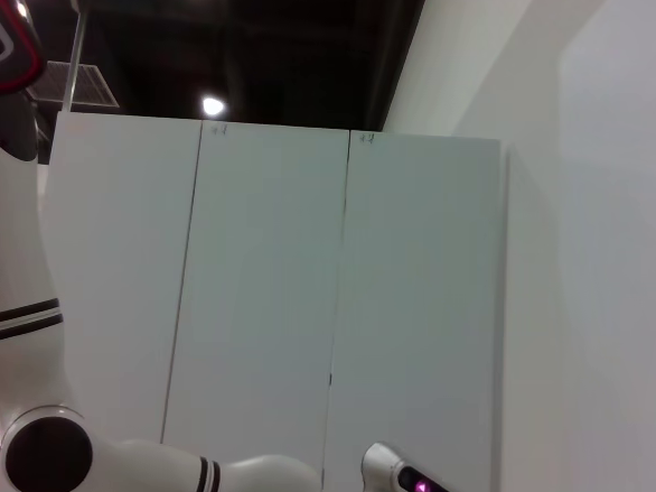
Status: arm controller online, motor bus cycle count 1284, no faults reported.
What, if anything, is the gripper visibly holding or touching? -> Nothing visible
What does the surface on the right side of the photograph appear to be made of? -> It appears to be a smooth wall of painted plaster or drywall.
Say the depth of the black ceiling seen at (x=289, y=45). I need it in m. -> Depth: 4.61 metres.
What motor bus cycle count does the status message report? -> The status message reports a motor bus cycle count of 1284.
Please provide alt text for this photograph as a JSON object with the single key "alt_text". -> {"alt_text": "Upward view of three tall pale panels beneath a dark ceiling, with parts of a white robotic arm along the left and bottom edges."}
